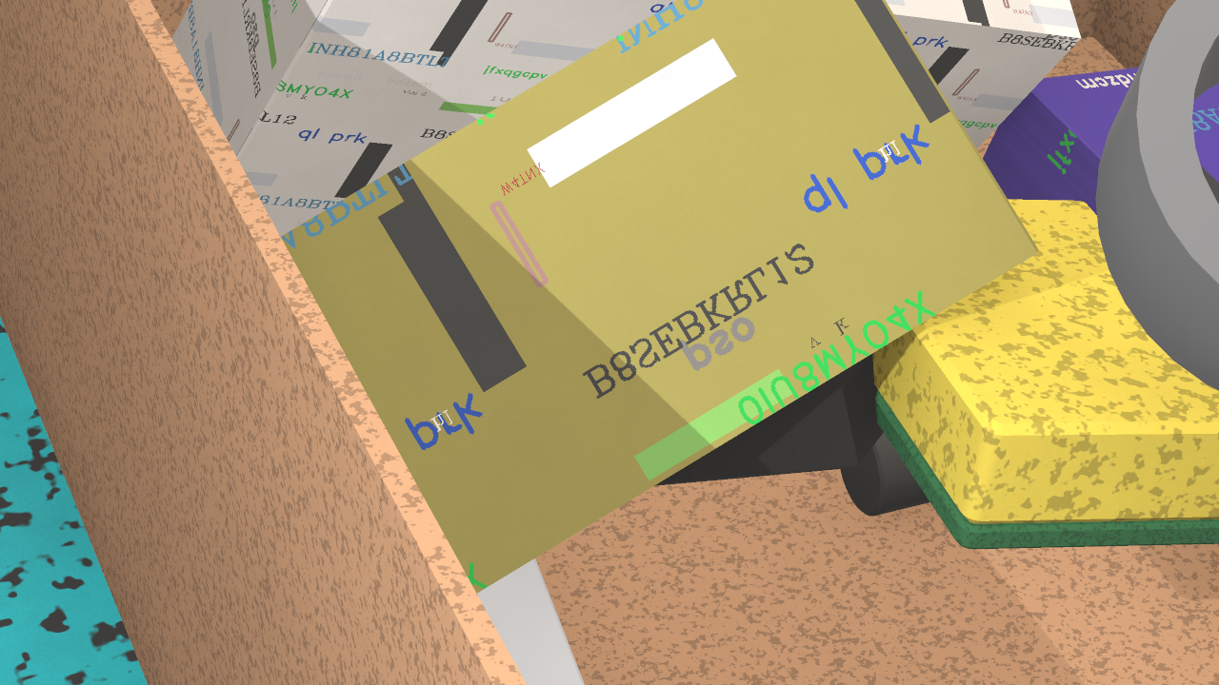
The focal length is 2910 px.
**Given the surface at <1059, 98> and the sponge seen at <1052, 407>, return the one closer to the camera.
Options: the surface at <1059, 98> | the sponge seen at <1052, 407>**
the sponge seen at <1052, 407>

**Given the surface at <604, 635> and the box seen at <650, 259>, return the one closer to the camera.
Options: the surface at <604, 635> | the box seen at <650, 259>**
the box seen at <650, 259>

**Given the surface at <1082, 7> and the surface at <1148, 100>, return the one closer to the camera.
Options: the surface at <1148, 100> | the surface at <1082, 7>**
the surface at <1148, 100>

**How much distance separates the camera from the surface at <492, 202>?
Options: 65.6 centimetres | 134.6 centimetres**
65.6 centimetres

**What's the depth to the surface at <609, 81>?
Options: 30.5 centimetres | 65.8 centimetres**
65.8 centimetres

